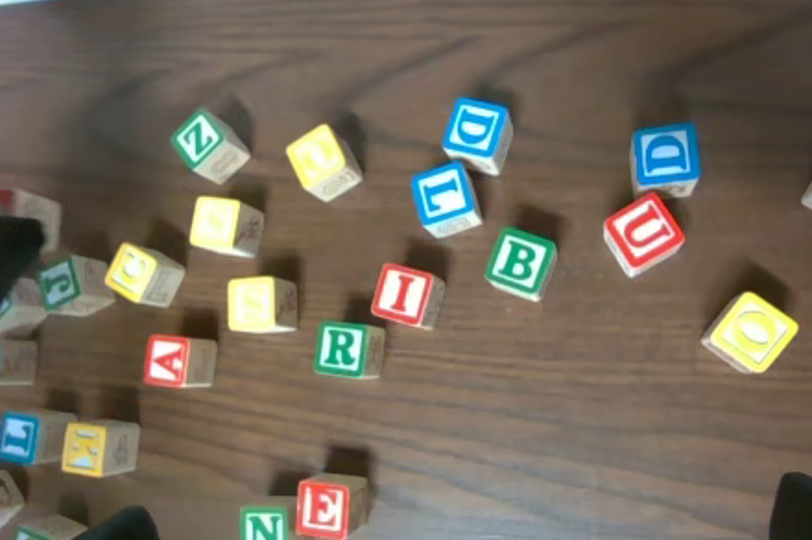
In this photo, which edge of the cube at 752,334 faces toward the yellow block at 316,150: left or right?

left

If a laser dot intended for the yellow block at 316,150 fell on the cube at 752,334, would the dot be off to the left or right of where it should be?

right

